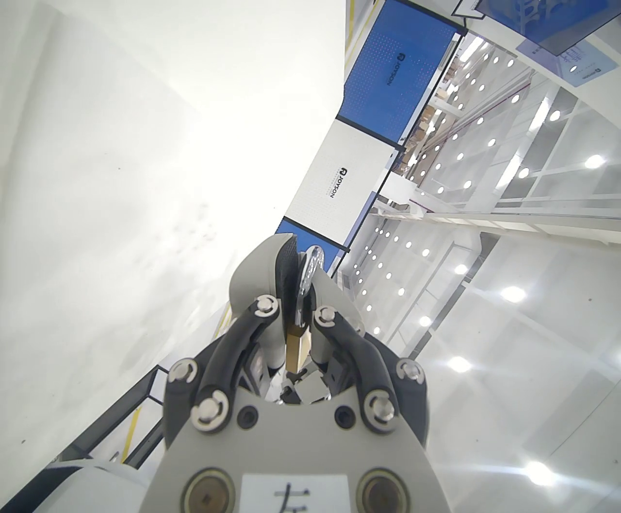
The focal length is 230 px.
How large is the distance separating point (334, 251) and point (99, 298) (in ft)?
9.970

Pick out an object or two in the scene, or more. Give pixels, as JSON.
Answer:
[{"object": "silver shackle", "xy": [310, 272]}]

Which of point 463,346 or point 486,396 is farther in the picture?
point 463,346

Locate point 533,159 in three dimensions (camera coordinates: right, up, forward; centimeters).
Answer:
(717.8, 299.7, 664.0)

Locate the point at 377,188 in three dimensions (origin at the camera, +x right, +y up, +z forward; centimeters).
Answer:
(94.4, 85.1, 287.5)

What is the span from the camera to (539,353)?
18.419 feet

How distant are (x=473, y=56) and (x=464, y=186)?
5760 millimetres

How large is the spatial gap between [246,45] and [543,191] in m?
9.211

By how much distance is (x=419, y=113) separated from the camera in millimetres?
2638

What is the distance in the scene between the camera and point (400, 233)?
11.715m

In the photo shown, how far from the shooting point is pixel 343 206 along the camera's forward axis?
2.987m

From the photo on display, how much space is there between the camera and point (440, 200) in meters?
9.780

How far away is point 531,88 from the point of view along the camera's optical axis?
666.9 cm

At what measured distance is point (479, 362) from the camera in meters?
6.913

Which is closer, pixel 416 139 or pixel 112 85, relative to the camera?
pixel 112 85

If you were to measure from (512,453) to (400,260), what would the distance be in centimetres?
760.9

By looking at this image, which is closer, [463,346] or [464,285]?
[463,346]

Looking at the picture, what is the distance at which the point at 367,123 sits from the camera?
2.720 metres
